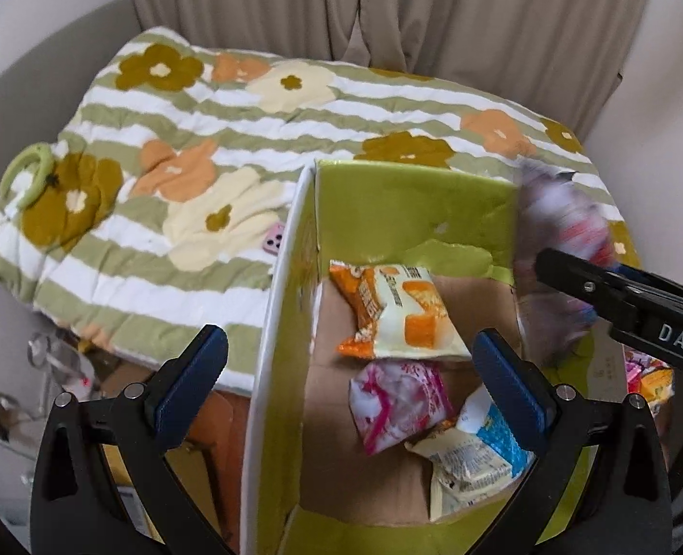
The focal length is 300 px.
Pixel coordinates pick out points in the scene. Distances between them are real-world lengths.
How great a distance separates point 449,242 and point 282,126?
580 mm

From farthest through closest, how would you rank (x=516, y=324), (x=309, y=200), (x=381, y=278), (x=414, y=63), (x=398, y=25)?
(x=414, y=63), (x=398, y=25), (x=516, y=324), (x=381, y=278), (x=309, y=200)

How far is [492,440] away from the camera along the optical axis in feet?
0.544

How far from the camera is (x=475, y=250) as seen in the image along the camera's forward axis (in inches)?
10.75

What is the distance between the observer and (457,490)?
15.0 cm

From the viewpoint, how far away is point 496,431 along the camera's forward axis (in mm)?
170

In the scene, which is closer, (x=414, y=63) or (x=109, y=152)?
(x=109, y=152)

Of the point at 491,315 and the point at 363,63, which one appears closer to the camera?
the point at 491,315

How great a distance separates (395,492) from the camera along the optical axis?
0.643 ft

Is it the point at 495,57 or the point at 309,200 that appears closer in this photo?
the point at 309,200

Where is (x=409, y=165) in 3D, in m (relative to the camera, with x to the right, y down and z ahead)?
(0.051, -0.083, 0.206)

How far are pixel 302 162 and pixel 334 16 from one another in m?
0.592

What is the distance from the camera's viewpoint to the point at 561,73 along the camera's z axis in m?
0.724

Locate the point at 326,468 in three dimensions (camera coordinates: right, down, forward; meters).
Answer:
(-0.013, 0.156, 0.205)

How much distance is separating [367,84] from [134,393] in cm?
96.7

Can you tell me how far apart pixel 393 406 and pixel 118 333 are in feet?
1.486

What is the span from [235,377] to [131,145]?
569 millimetres

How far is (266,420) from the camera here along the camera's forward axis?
12.8cm

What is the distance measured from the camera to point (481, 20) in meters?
0.642

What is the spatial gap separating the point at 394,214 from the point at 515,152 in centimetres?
76.9

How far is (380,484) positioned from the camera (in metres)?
0.200

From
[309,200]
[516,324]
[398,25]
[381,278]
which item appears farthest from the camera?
[398,25]

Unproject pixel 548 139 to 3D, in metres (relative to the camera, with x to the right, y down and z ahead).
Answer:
(0.757, -0.484, 0.797)
